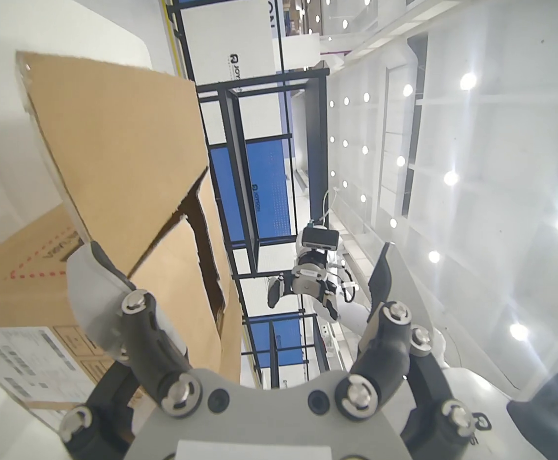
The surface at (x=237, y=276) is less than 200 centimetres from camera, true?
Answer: Yes.
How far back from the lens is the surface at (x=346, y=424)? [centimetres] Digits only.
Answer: 5.3
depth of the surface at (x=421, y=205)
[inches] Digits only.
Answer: 194.9
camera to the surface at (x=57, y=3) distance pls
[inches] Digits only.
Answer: 10.5
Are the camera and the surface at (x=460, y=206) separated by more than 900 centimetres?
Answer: No.
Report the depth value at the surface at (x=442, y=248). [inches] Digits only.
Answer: 184.2
